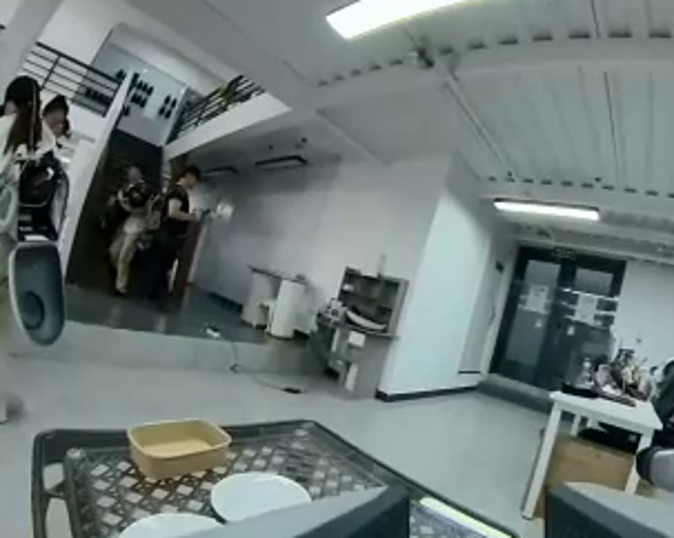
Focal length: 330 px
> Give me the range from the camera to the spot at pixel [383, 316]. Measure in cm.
About 355.1 centimeters.
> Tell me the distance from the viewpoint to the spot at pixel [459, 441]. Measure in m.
About 2.577 meters.
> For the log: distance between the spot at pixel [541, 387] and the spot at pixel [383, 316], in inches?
About 116.1 inches.
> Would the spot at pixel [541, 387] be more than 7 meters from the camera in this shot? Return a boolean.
False
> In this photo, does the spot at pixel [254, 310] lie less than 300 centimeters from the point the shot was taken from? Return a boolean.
False
